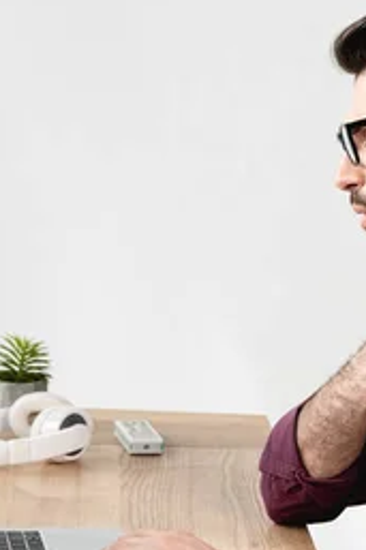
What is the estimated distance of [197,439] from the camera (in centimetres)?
237

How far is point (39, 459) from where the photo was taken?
2.14m

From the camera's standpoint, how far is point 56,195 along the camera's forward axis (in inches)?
130

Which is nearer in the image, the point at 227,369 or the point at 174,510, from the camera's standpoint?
the point at 174,510

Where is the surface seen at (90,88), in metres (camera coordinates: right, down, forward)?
(-0.20, -0.40, 3.29)

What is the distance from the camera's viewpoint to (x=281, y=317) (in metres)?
3.36

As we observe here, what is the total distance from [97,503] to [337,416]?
332mm

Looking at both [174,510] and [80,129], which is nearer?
[174,510]

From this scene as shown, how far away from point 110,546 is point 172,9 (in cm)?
186

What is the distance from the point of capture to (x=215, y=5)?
3.28m

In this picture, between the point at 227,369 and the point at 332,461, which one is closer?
the point at 332,461

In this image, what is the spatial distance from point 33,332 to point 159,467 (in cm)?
121

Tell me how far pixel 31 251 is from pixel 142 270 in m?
0.24

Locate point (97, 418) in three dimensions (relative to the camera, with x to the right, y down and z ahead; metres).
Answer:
(-0.14, 0.23, 2.55)

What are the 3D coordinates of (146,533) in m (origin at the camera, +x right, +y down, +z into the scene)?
(-0.04, 0.27, 1.63)

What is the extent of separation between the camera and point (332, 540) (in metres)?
3.42

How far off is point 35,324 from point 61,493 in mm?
1357

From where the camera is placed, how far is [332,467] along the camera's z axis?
6.07ft

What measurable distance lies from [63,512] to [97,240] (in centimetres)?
147

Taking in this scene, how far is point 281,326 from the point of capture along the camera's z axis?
3361mm

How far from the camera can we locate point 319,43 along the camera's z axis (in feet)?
10.8
